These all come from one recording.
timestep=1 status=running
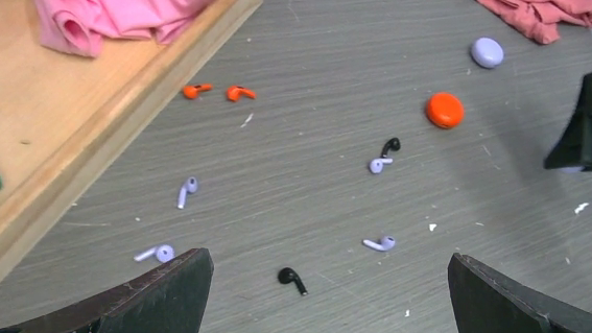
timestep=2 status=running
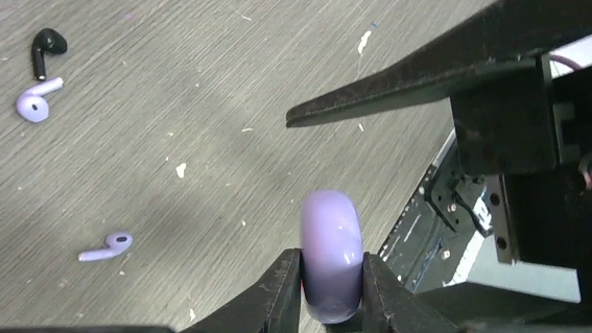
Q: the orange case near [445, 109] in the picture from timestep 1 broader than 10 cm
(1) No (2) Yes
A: 1
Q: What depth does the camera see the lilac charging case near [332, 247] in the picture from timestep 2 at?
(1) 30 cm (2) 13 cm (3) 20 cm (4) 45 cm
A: 2
